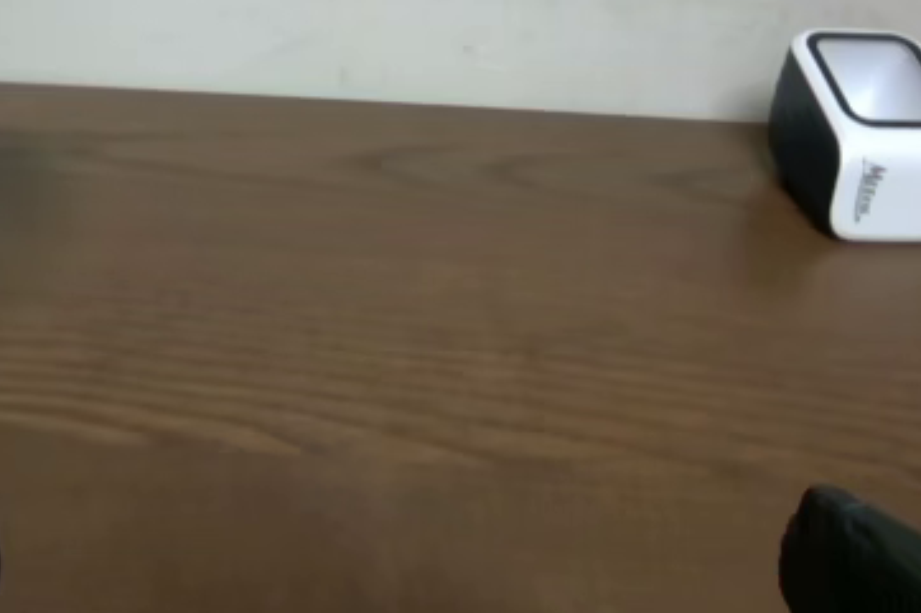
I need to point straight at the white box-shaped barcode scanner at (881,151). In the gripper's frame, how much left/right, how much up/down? right: 264 mm, then down: 78 mm
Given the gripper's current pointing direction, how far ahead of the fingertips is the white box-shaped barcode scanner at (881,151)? 345 mm
